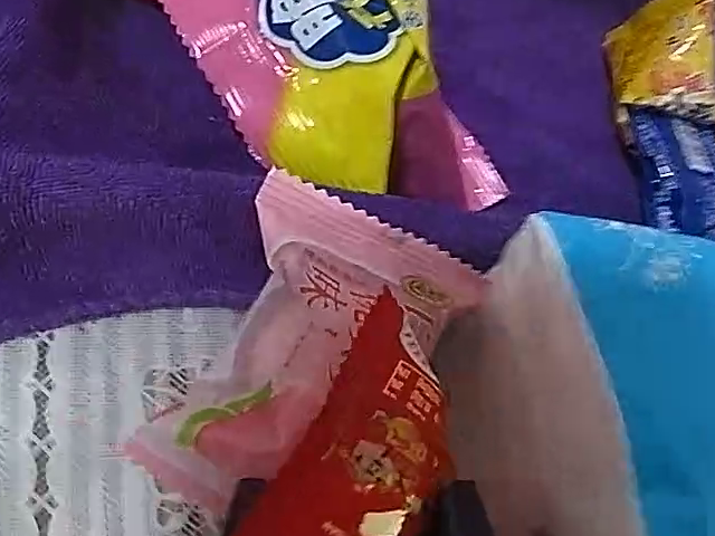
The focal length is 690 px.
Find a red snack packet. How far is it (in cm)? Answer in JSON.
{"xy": [340, 515], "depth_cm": 10.3}
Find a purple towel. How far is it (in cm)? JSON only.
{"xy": [78, 176], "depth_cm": 12.6}
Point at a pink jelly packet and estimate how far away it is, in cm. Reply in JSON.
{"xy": [302, 16], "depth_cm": 14.0}
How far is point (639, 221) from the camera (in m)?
0.231
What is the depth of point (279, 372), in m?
0.125
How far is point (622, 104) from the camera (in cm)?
25.7
